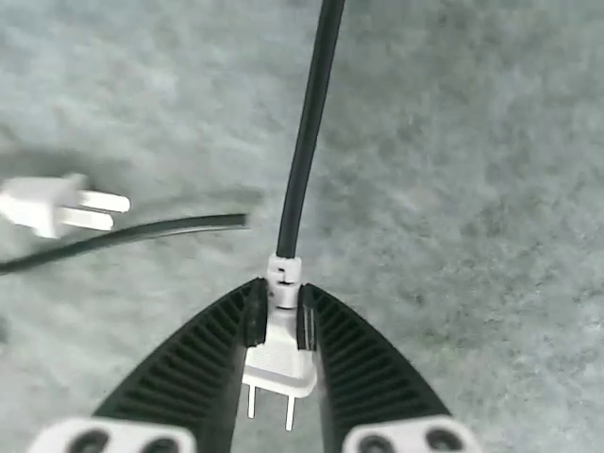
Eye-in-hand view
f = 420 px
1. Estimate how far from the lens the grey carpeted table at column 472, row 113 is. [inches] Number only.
5.4
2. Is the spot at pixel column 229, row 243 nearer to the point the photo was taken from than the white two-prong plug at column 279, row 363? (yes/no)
no
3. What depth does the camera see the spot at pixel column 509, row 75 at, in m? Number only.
0.132
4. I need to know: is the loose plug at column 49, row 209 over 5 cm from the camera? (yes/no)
yes
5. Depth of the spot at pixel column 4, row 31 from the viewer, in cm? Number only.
13.1
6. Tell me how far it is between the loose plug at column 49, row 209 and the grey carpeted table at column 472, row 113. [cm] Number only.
13.9
